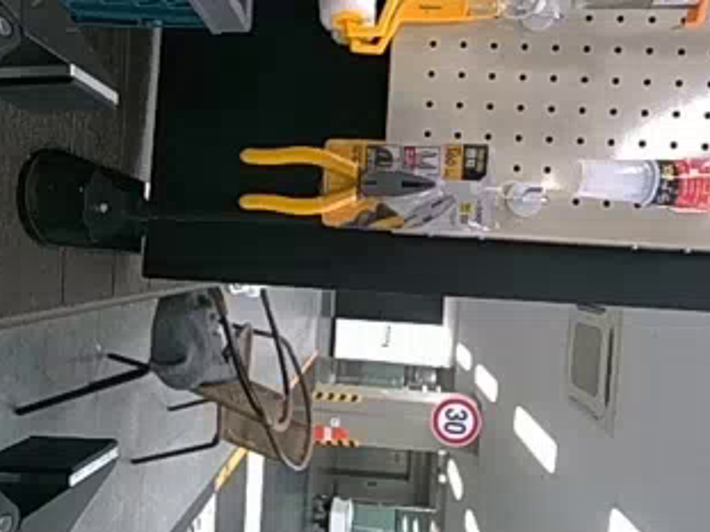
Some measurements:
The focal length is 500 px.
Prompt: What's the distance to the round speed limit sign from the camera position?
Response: Approximately 552.0 cm.

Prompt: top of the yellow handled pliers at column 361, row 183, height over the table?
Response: Its top is 28.8 cm up.

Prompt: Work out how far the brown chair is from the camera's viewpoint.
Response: Roughly 131.0 cm from the viewpoint.

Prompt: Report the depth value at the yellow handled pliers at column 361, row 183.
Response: That's 39.4 cm.

